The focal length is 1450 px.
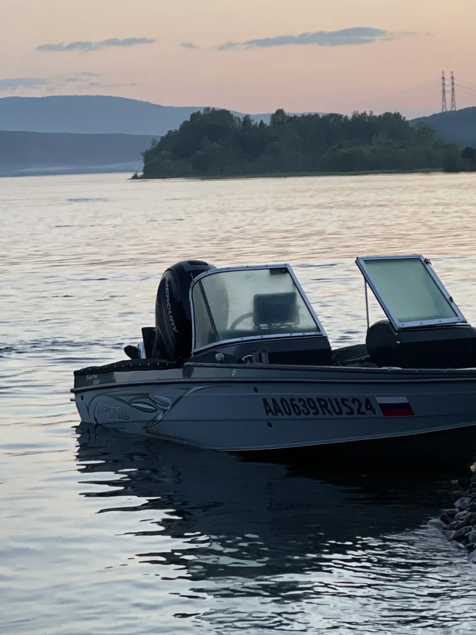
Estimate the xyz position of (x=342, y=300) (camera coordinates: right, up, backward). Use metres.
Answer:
(2.69, 0.45, -37.79)

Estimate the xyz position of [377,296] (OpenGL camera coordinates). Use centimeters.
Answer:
(167, 26, -1760)

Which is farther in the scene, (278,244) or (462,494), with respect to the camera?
(278,244)

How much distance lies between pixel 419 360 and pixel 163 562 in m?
4.69

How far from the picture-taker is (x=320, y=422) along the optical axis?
16524 millimetres

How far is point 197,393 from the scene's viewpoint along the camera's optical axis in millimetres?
17423

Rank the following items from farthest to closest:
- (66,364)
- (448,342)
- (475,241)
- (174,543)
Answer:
(475,241), (66,364), (448,342), (174,543)

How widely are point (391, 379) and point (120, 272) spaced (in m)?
35.8

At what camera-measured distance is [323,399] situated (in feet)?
53.6

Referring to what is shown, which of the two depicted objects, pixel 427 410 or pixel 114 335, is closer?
pixel 427 410

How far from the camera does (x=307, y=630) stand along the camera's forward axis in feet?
35.6

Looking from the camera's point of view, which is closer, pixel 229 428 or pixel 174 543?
pixel 174 543

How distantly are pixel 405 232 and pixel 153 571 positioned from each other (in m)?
64.8

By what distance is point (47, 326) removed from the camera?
33677 mm

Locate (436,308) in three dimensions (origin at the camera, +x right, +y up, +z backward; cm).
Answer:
(235, 11, -1743)

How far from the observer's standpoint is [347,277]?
45853 mm

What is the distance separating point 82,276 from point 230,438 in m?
32.6

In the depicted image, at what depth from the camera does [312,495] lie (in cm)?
1595

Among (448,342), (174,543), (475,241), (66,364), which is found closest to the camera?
(174,543)

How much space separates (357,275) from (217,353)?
28.1 m

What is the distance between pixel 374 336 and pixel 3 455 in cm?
516

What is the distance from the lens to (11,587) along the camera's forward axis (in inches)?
479

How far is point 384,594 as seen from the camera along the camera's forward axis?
11811mm
